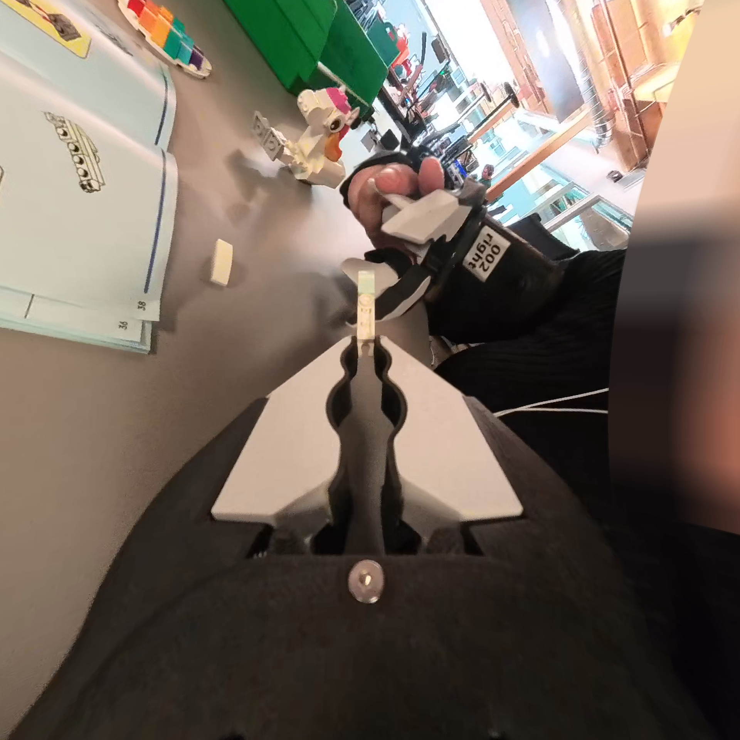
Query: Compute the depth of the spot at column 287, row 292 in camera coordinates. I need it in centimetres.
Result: It's 21.1 cm away.
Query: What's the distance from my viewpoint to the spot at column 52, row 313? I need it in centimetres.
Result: The spot at column 52, row 313 sits about 10.5 cm away.
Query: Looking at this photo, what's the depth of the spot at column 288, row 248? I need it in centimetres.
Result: Roughly 23.8 cm.
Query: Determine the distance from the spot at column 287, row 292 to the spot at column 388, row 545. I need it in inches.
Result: Close to 6.6 in.
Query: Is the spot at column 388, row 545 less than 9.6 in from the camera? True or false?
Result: True
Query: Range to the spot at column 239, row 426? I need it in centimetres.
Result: It's 8.4 cm away.
